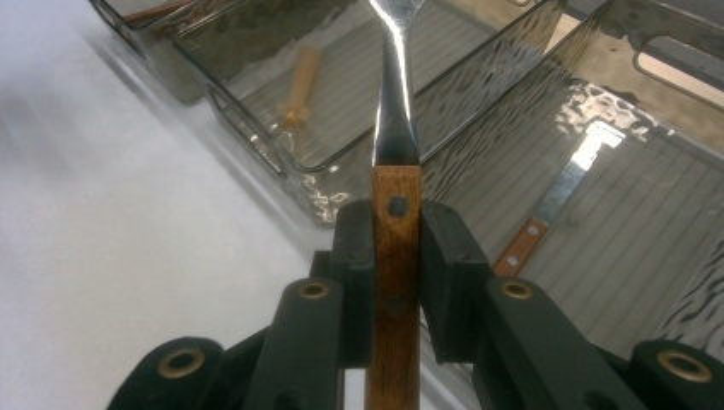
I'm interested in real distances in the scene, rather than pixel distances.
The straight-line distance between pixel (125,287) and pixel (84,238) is 5.5 cm.
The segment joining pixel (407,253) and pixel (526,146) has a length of 23.8 cm.
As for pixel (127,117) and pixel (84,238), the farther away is pixel (127,117).
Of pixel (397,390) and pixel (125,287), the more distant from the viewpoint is pixel (125,287).
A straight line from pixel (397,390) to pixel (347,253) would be 3.9 cm long.
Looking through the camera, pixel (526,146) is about 28.8 cm away.
